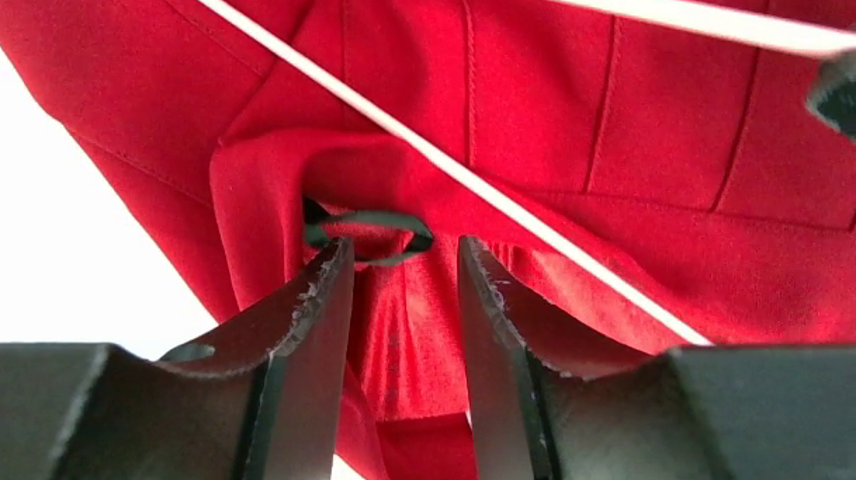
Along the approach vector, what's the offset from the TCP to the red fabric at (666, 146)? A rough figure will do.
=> Depth-wise, along the approach, the red fabric lies in front of the fingers by 30 millimeters.
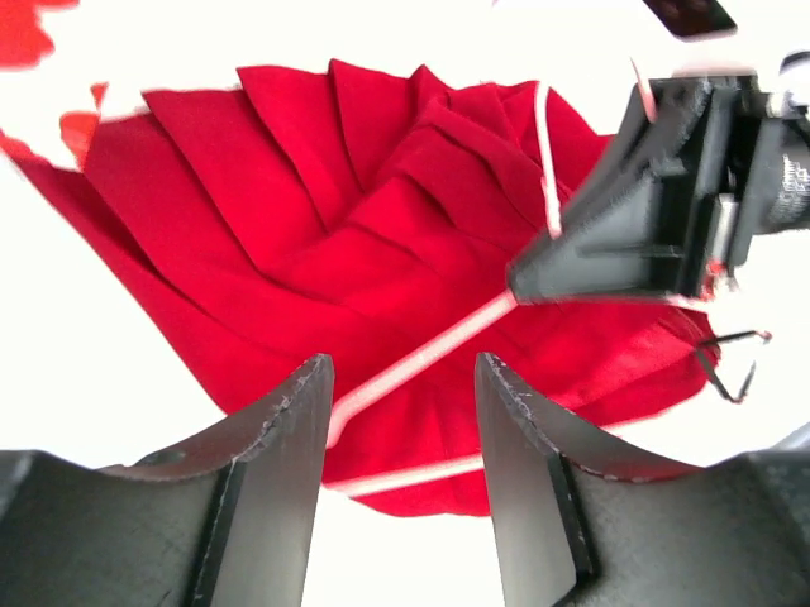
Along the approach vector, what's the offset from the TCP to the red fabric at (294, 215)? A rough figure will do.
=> Depth-wise, along the approach, the red fabric at (294, 215) lies in front of the fingers by 200 millimeters.
